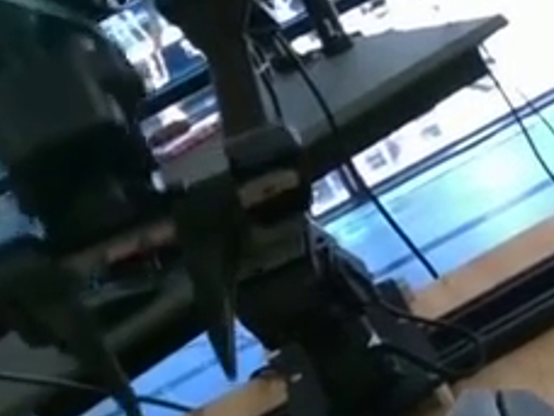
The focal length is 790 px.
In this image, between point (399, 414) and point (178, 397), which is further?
point (178, 397)

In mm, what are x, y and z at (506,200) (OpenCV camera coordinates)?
(888, -32, 2962)

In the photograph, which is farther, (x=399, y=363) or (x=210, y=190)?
(x=399, y=363)

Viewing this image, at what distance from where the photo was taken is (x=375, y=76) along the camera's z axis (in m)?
1.034

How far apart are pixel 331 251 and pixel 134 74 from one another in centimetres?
24.6

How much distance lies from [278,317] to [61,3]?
0.835ft

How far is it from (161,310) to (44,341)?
529mm

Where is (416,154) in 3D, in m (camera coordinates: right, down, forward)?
(0.662, -0.250, 3.686)

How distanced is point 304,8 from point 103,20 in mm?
995

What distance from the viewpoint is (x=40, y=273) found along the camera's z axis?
1.132 ft

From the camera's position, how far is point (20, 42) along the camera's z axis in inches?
14.76

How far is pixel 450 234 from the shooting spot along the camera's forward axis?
2.953 m

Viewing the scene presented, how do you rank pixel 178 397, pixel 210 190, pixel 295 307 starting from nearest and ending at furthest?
pixel 210 190, pixel 295 307, pixel 178 397

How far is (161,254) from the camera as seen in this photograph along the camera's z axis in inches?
14.86

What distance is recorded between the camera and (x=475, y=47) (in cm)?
99.0

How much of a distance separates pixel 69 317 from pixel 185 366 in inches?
22.12

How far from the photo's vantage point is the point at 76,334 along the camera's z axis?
1.124 feet

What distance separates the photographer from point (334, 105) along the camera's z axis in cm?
101.0

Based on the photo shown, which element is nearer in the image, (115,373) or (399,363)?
(115,373)

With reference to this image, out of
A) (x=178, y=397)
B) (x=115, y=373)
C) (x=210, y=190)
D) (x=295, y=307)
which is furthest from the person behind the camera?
(x=178, y=397)

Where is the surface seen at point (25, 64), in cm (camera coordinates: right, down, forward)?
(-10.1, -5.8, 35.8)

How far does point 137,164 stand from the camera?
362 millimetres

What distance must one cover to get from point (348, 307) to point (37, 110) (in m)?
0.296
